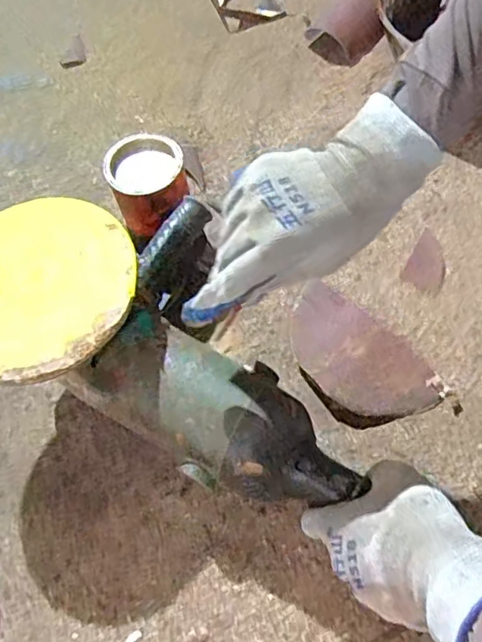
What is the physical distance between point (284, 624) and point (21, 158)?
1.771 feet

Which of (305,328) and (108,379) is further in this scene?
(305,328)

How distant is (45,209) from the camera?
18.26 inches

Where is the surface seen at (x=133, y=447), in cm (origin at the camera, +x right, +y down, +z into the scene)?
(-8.9, 10.3, 50.1)

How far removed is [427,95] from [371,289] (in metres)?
0.234

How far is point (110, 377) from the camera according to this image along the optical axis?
43.9 cm

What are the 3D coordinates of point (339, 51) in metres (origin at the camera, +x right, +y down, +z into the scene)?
(0.121, -0.331, 0.698)

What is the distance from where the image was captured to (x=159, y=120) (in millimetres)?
665

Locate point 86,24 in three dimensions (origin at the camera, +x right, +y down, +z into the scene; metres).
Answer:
(-0.203, -0.389, 0.744)

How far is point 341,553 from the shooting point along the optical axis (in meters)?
0.393

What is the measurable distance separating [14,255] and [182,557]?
262 mm

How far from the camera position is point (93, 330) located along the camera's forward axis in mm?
411

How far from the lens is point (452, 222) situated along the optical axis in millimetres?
570

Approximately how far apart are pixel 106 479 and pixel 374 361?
0.243m

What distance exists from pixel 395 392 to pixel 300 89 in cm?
38.2

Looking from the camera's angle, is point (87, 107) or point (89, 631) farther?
point (87, 107)

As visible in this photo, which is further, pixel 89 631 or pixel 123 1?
pixel 123 1

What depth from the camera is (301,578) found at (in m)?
0.444

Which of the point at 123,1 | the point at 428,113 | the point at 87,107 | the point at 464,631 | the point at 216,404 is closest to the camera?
the point at 464,631

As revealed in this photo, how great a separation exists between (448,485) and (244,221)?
270mm

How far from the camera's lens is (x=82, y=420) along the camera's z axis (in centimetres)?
51.1

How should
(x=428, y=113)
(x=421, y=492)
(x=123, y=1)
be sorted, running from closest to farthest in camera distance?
1. (x=428, y=113)
2. (x=421, y=492)
3. (x=123, y=1)

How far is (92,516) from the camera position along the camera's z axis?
1.586 ft
